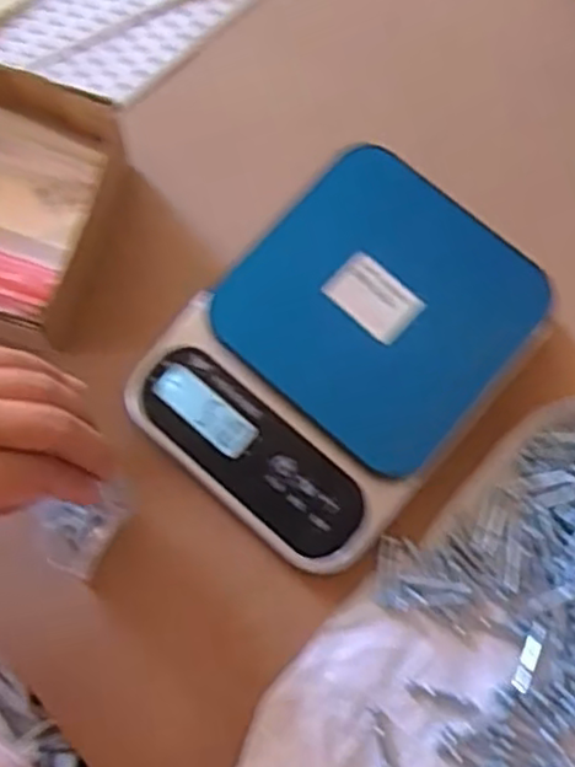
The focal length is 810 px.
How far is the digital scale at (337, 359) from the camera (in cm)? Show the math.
Opposite edges: (462, 207), (217, 501)
Physical size ~ 20.0 cm
Size in the image = sqrt((462 - 217)**2 + (501 - 207)**2) = 383 px
Depth = focal length * physical size / size in the image = 810 * 20.0 / 383 = 42.3 cm
